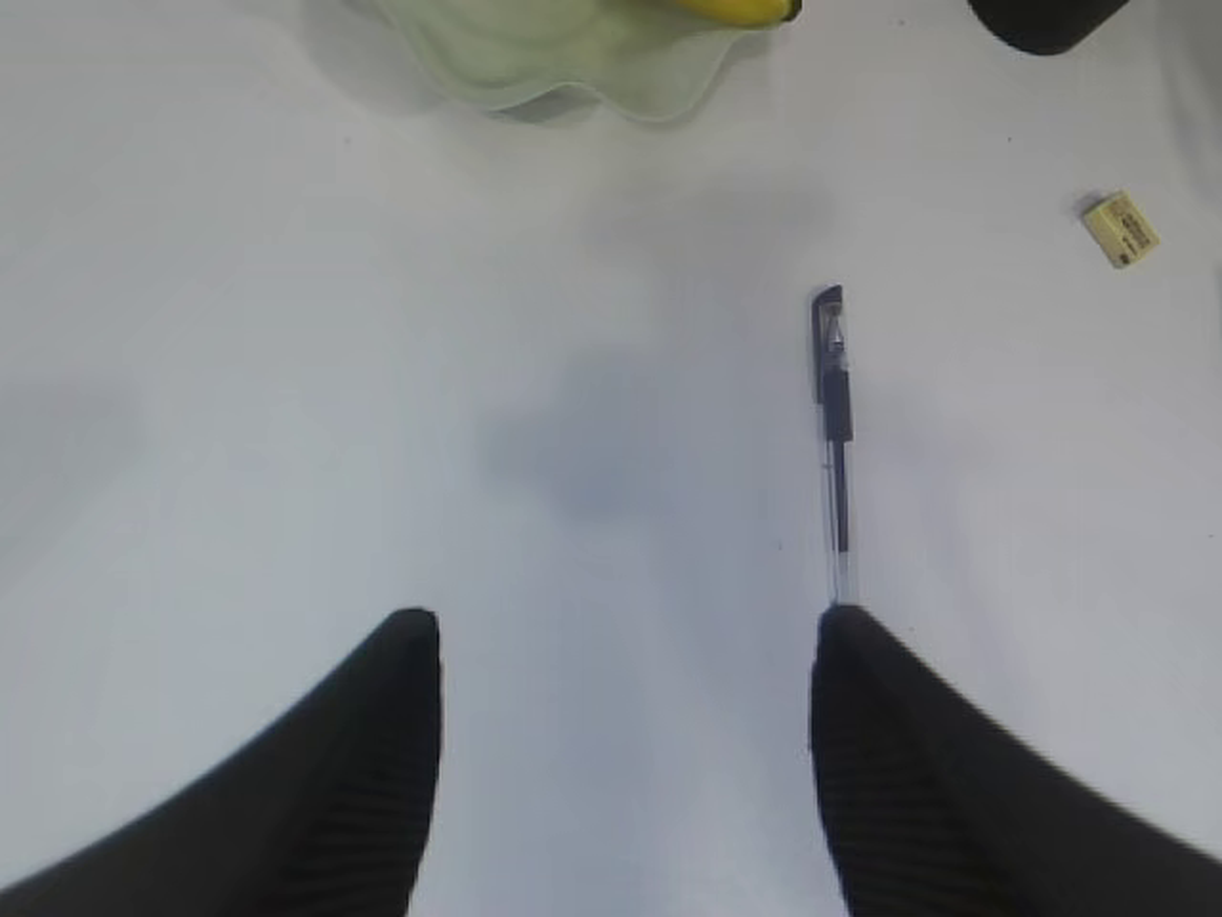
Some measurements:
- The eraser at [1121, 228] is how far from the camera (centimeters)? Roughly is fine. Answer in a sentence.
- The camera is separated from the eraser at [1121, 228] by 45 cm.
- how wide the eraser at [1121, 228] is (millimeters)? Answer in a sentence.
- The physical width of the eraser at [1121, 228] comes out to 24 mm.
